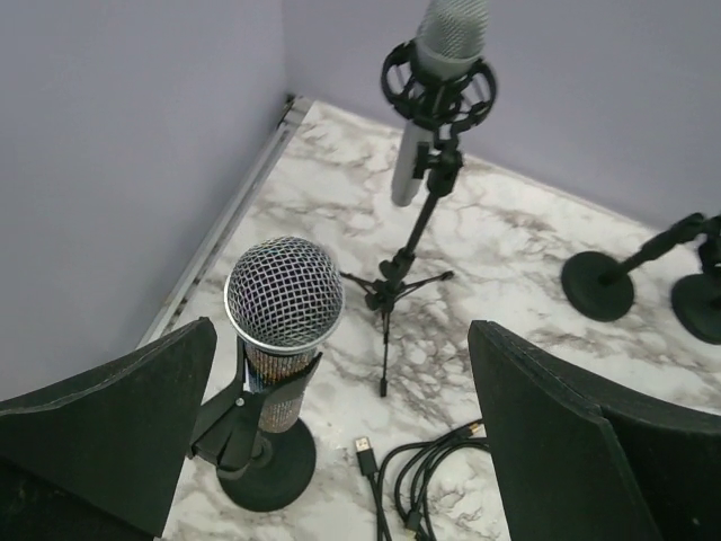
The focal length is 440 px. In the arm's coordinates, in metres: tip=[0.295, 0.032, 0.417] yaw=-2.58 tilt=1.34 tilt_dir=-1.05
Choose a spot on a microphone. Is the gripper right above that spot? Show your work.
Microphone: pixel (448, 38)
Going straight down, the gripper lands at: (306, 446)
Error right in the image: about 0.074 m
Error up in the image: about 0.232 m
Image right, in the arm's axes = (cos(yaw), sin(yaw)) = (cos(-2.58), sin(-2.58)) = (-0.846, -0.533)
Image up, in the arm's axes = (-sin(yaw), cos(yaw)) = (0.533, -0.846)
Move = error right * image right + error up * image up = 0.074 * (-0.846, -0.533) + 0.232 * (0.533, -0.846) = (0.061, -0.236) m
Goal = tip + move = (0.295, 0.032) + (0.061, -0.236) = (0.356, -0.204) m
Distance to move = sqrt(0.061^2 + (-0.236)^2) = 0.244 m
Lined up (within 0.02 m)? 0.244 >= 0.02, so no
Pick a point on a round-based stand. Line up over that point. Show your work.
Round-based stand: pixel (274, 479)
Going straight down, the gripper lands at: (306, 446)
Error right in the image: about -0.033 m
Error up in the image: about -0.035 m
Image right, in the arm's axes = (cos(yaw), sin(yaw)) = (cos(-2.58), sin(-2.58)) = (-0.846, -0.533)
Image up, in the arm's axes = (-sin(yaw), cos(yaw)) = (0.533, -0.846)
Move = error right * image right + error up * image up = -0.033 * (-0.846, -0.533) + (-0.035) * (0.533, -0.846) = (0.009, 0.047) m
Goal = tip + move = (0.295, 0.032) + (0.009, 0.047) = (0.304, 0.079) m
Distance to move = sqrt(0.009^2 + 0.047^2) = 0.048 m
Already lined up (within 0.02 m)? 0.048 >= 0.02, so no
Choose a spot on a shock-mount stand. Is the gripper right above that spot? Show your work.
Shock-mount stand: pixel (434, 107)
Going straight down, the gripper lands at: (306, 446)
Error right in the image: about 0.077 m
Error up in the image: about 0.218 m
Image right, in the arm's axes = (cos(yaw), sin(yaw)) = (cos(-2.58), sin(-2.58)) = (-0.846, -0.533)
Image up, in the arm's axes = (-sin(yaw), cos(yaw)) = (0.533, -0.846)
Move = error right * image right + error up * image up = 0.077 * (-0.846, -0.533) + 0.218 * (0.533, -0.846) = (0.051, -0.225) m
Goal = tip + move = (0.295, 0.032) + (0.051, -0.225) = (0.346, -0.193) m
Distance to move = sqrt(0.051^2 + (-0.225)^2) = 0.231 m
Lined up (within 0.02 m)? 0.231 >= 0.02, so no
